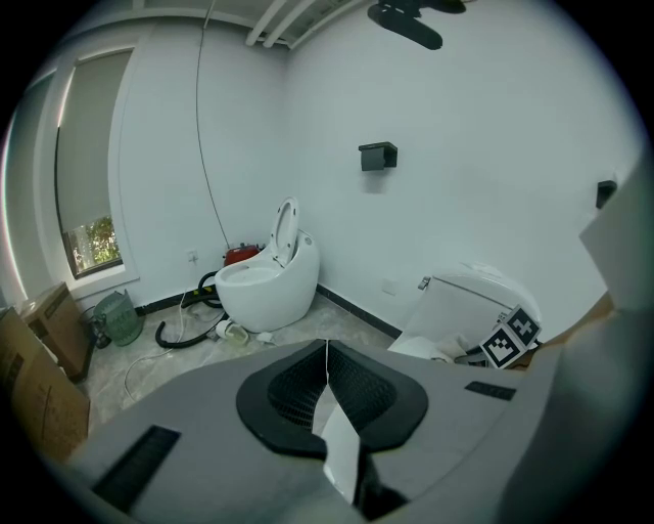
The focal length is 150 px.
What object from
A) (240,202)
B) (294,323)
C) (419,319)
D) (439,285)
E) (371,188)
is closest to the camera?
(439,285)

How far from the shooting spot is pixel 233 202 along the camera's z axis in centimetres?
125.0

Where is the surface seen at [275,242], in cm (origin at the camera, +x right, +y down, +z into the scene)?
(-37.5, -14.1, 108.3)

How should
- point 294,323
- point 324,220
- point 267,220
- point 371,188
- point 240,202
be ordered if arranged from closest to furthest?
point 371,188, point 294,323, point 324,220, point 240,202, point 267,220

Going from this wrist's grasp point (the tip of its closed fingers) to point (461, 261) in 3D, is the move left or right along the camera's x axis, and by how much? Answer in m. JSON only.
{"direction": "right", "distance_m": 0.628}

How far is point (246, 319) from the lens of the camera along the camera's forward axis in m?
0.842

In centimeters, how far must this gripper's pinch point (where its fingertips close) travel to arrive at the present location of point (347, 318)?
111.0

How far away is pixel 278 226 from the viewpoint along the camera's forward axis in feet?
3.501

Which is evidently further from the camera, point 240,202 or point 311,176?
point 240,202

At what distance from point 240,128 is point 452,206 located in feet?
5.680

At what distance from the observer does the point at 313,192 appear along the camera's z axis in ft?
3.901

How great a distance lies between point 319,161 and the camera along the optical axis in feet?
3.464

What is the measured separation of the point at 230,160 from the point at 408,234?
1.545 m

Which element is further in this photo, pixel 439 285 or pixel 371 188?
pixel 371 188

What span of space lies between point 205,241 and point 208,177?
0.564m

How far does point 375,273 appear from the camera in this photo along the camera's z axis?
96.4 cm

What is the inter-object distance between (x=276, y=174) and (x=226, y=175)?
488 millimetres

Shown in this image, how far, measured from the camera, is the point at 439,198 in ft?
1.966

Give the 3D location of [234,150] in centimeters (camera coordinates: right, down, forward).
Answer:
(-83.4, -99.7, 108.9)

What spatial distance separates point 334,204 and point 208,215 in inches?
43.57

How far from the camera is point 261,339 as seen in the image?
0.845m

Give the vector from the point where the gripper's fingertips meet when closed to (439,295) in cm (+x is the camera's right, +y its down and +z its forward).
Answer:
(34.9, 5.4, 30.9)

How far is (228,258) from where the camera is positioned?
1.149 meters

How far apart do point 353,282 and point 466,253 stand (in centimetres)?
74.2

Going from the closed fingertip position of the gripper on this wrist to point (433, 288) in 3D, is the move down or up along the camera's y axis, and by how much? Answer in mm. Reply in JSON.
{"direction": "down", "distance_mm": 32}

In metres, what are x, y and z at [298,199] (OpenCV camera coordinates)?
(-0.257, -0.571, 1.339)

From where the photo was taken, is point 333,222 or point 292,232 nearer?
point 292,232
